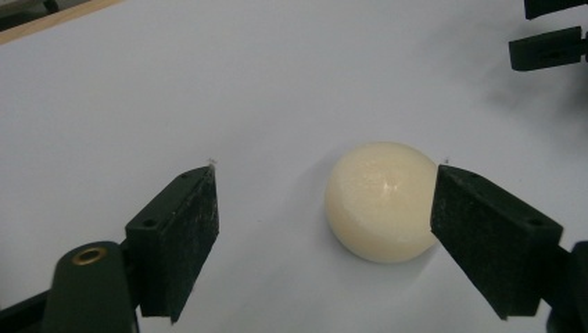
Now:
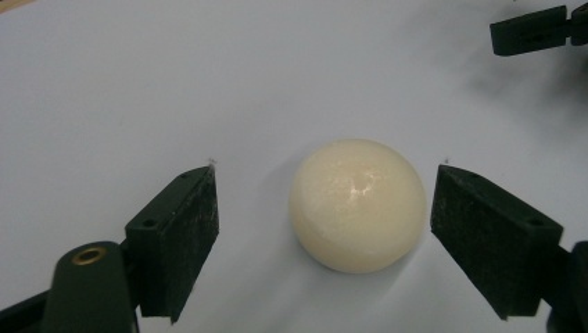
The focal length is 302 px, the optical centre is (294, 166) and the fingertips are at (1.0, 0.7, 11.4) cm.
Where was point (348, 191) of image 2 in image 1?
[381, 187]
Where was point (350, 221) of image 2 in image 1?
[384, 212]
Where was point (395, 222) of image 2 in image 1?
[425, 215]
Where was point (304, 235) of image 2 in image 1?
[339, 224]
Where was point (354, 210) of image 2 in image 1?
[387, 203]
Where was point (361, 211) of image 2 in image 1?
[393, 204]
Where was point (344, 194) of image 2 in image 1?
[378, 189]
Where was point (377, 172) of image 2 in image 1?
[407, 171]
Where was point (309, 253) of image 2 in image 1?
[342, 242]
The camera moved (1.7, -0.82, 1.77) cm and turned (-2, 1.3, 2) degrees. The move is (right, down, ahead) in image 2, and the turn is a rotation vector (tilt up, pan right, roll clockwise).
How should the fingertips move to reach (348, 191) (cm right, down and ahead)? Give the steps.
Same point in image 1: (381, 187)
Lens distortion: small
Corrected for the turn = (381, 187) rotated by (2, -1.3, -2) degrees = (374, 173)
Shift in x = 374 - 348 = 26 px
Pixels from centre = 374 - 294 = 80 px
Depth = (focal length * move right - pixels from centre * move ahead) / shift = (302 * 1.7 - 80 * 1.77) / 26 = (513.4 - 141.6) / 26 = 371.8 / 26 = 14.3 cm
Right of the camera = (x - centre x) * depth / focal length = (348 - 294) * 14.3 / 302 = 2.6 cm
Down from the camera = (y - centre y) * depth / focal length = (191 - 166) * 14.3 / 302 = 1.2 cm
Offset = (right, down, depth) - fingertips = (2.6, 1.2, 14.3) - (1.0, 0.7, 11.4) = (1.6, 0.5, 2.9) cm
Between the fingers? no
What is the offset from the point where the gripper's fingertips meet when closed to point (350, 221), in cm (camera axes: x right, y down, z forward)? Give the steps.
Same point in image 1: (384, 212)
Lens distortion: small
Corrected for the turn = (384, 212) rotated by (2, -1.3, -2) degrees = (378, 198)
Shift in x = 378 - 350 = 28 px
Pixels from centre = 378 - 294 = 84 px
Depth = (focal length * move right - pixels from centre * move ahead) / shift = (302 * 1.7 - 84 * 1.77) / 28 = (513.4 - 148.68) / 28 = 364.72 / 28 = 13.0 cm
Right of the camera = (x - centre x) * depth / focal length = (350 - 294) * 13.0 / 302 = 2.4 cm
Down from the camera = (y - centre y) * depth / focal length = (221 - 166) * 13.0 / 302 = 2.4 cm
Offset = (right, down, depth) - fingertips = (2.4, 2.4, 13.0) - (1.0, 0.7, 11.4) = (1.4, 1.7, 1.6) cm
Between the fingers? no
